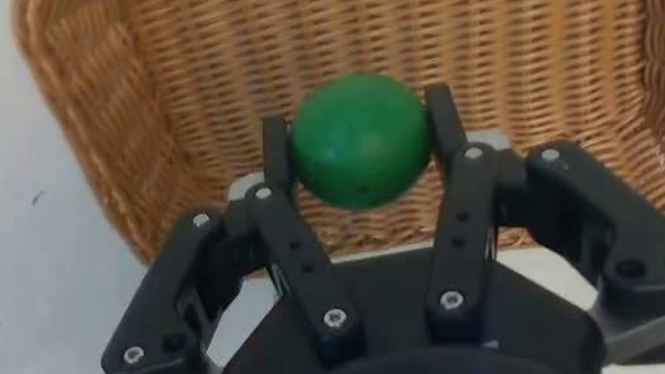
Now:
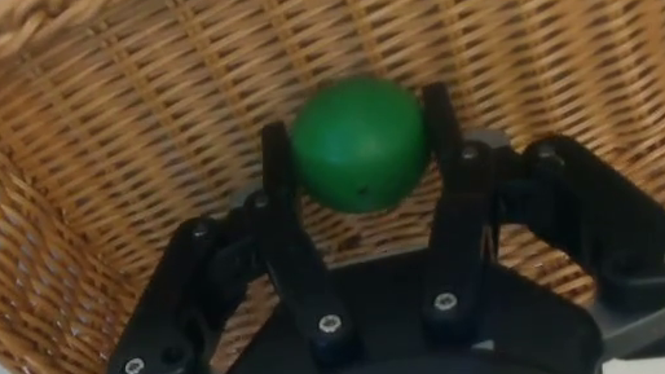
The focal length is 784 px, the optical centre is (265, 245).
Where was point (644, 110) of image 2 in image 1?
[589, 108]
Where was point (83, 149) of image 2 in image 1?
[190, 48]
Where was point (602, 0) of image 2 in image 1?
[576, 22]
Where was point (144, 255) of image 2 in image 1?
[207, 142]
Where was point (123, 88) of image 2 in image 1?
[233, 10]
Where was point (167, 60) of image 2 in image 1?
out of view
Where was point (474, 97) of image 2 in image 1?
[476, 72]
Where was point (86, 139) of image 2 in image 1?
[195, 40]
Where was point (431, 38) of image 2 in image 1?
[457, 22]
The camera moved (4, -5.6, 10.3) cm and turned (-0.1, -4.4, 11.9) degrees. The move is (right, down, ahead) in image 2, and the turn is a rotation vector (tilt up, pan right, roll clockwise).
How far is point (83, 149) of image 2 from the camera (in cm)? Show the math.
Same point in image 1: (190, 48)
Lens distortion: small
Without the rotation = (190, 48) rotated by (0.1, 4.4, -11.9) degrees = (211, 61)
Parallax in x = 211 - 83 = 128 px
Pixels from centre = 211 - 265 = -54 px
Depth = (focal length · move right - pixels from centre · move ahead) / parallax = (784 · 4 - (-54) · 10.3) / 128 = (3136 - (-556.2)) / 128 = 3692.2 / 128 = 28.8 cm
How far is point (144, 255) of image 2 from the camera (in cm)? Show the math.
Same point in image 1: (207, 142)
Lens distortion: small
Without the rotation = (207, 142) rotated by (0.1, 4.4, -11.9) degrees = (247, 149)
Parallax in y = 149 - 255 = -106 px
Pixels from centre = 149 - 245 = -96 px
Depth = (focal length · move down - pixels from centre · move ahead) / parallax = (784 · (-5.6) - (-96) · 10.3) / (-106) = (-4390.4 - (-988.8)) / (-106) = -3401.6 / (-106) = 32.1 cm
